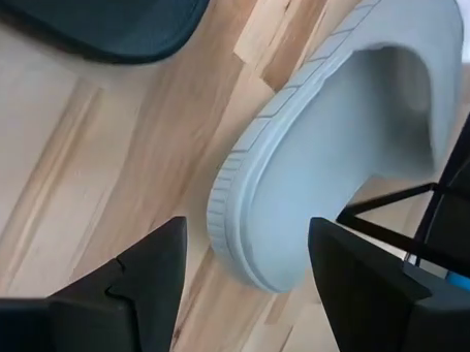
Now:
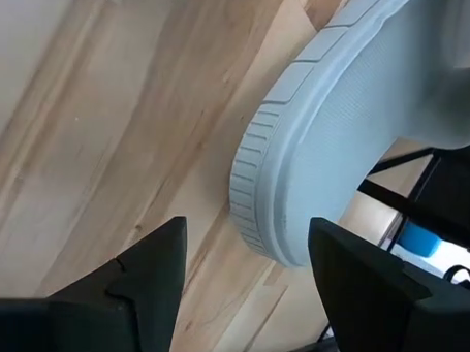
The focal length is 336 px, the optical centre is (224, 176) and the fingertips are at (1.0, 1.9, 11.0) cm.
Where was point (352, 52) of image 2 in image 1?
[300, 106]
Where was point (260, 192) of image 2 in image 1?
[228, 222]
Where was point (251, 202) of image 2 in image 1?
[222, 232]
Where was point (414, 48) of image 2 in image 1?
[369, 97]
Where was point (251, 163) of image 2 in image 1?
[220, 200]
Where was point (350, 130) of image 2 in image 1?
[318, 170]
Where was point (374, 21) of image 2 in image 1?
[316, 81]
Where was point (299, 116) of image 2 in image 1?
[256, 159]
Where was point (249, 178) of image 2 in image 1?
[220, 212]
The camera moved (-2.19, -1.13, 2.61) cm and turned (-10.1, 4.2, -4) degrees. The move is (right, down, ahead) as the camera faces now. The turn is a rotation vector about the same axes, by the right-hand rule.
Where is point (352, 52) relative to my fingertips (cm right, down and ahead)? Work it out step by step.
Same point in image 1: (300, 106)
Lens distortion: small
Corrected for the turn = (300, 106) rotated by (10.1, -4.2, 4) degrees = (285, 48)
Disparity in x = 285 - 352 = -67 px
Pixels from centre = 285 - 224 = 61 px
Depth = (focal length × move right - pixels from centre × move ahead) / disparity = (336 × (-2.19) - 61 × 2.61) / (-67) = (-735.84 - 159.21) / (-67) = -895.05 / (-67) = 13.4 cm
Right of the camera = (x - centre x) × depth / focal length = (352 - 224) × 13.4 / 336 = 5.1 cm
Down from the camera = (y - centre y) × depth / focal length = (52 - 176) × 13.4 / 336 = -4.9 cm
Offset = (right, down, depth) - fingertips = (5.1, -4.9, 13.4) - (1.0, 1.9, 11.0) = (4.1, -6.8, 2.4) cm
If I closed now, would that point be between the fingertips? no
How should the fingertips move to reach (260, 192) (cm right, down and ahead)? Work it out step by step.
Same point in image 1: (228, 222)
Lens distortion: small
Corrected for the turn = (228, 222) rotated by (10.1, -4.2, 4) degrees = (202, 162)
Disparity in x = 202 - 260 = -58 px
Pixels from centre = 202 - 224 = -22 px
Depth = (focal length × move right - pixels from centre × move ahead) / disparity = (336 × (-2.19) - (-22) × 2.61) / (-58) = (-735.84 - (-57.42)) / (-58) = -678.42 / (-58) = 11.7 cm
Right of the camera = (x - centre x) × depth / focal length = (260 - 224) × 11.7 / 336 = 1.3 cm
Down from the camera = (y - centre y) × depth / focal length = (192 - 176) × 11.7 / 336 = 0.6 cm
Offset = (right, down, depth) - fingertips = (1.3, 0.6, 11.7) - (1.0, 1.9, 11.0) = (0.3, -1.3, 0.7) cm
If I closed now, would that point be between the fingertips? maybe
